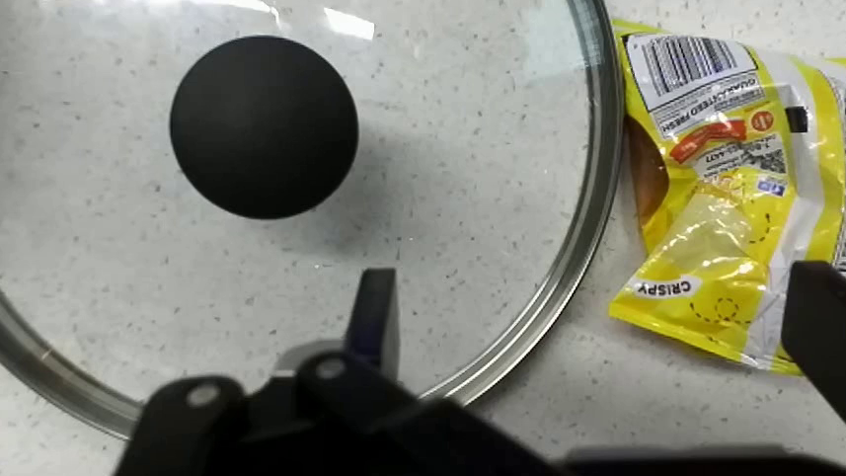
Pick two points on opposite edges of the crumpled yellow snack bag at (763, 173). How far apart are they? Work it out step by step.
Physical size: about 12.2 cm
Opposite edges: (760, 368), (765, 49)
Size in pixels = sqrt((765 - 760)^2 + (368 - 49)^2) = 319 px
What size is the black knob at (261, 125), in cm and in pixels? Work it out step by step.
Physical size: about 5.8 cm
Opposite edges: (197, 61), (331, 195)
Size in pixels = sqrt((331 - 197)^2 + (195 - 61)^2) = 190 px
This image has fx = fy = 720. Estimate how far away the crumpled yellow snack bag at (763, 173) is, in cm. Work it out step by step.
Depth = focal length * physical size / size in pixels = 720 * 12.2 / 319 = 27.5 cm
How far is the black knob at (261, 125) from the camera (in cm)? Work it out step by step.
Depth = focal length * physical size / size in pixels = 720 * 5.8 / 190 = 22.0 cm
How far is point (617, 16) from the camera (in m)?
0.31
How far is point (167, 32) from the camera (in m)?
0.28
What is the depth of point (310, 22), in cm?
28.9
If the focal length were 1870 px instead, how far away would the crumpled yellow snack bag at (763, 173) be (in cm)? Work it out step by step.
Depth = focal length * physical size / size in pixels = 1870 * 12.2 / 319 = 71.5 cm
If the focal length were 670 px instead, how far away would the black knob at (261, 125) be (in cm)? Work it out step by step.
Depth = focal length * physical size / size in pixels = 670 * 5.8 / 190 = 20.5 cm
